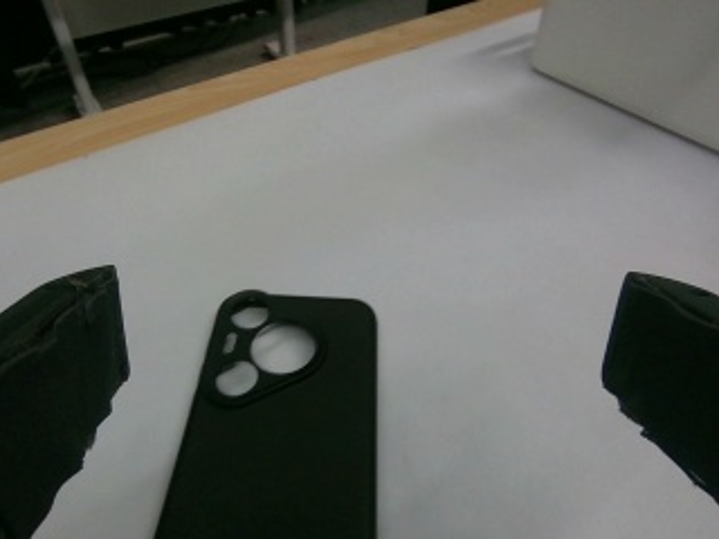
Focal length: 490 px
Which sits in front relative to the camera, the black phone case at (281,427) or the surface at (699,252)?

The black phone case at (281,427)

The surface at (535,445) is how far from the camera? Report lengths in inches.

8.1in

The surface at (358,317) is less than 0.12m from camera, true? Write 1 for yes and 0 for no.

0

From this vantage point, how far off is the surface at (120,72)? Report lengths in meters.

1.802m

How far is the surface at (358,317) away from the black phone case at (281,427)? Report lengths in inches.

2.6in

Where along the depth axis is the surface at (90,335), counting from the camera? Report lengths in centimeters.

7.2cm

